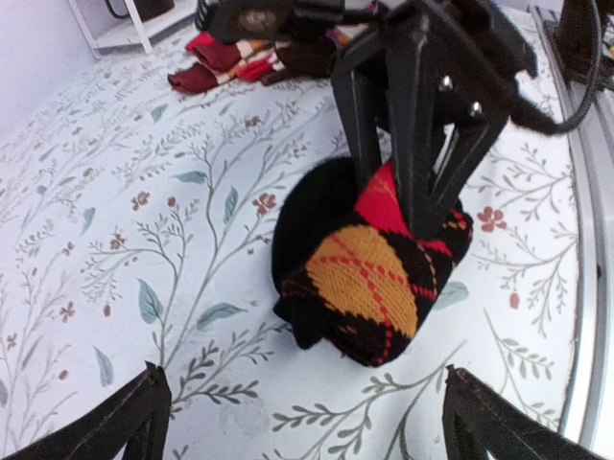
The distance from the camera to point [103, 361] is 14.5 centimetres.
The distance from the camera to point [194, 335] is 14.9 centimetres.
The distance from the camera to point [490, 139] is 12.7 centimetres.
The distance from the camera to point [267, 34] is 11.3 centimetres.
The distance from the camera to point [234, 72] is 28.9 centimetres.
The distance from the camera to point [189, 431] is 12.1 centimetres.
